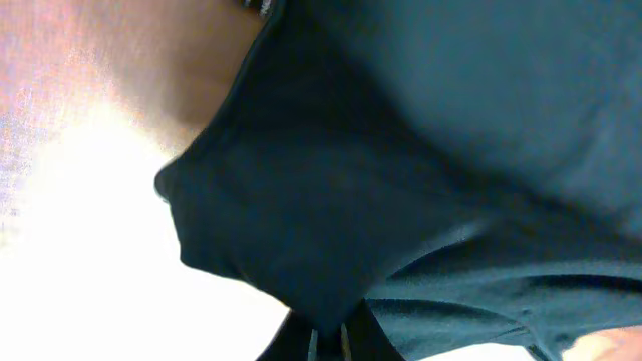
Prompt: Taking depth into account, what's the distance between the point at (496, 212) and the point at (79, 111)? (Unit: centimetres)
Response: 21.5 cm

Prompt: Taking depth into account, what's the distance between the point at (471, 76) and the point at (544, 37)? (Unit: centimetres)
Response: 5.2 cm

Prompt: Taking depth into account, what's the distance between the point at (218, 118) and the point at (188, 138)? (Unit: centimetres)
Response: 1.6 cm

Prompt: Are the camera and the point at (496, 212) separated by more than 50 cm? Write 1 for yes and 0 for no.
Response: 0

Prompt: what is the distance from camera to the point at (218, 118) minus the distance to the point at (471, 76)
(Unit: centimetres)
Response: -3.0 cm

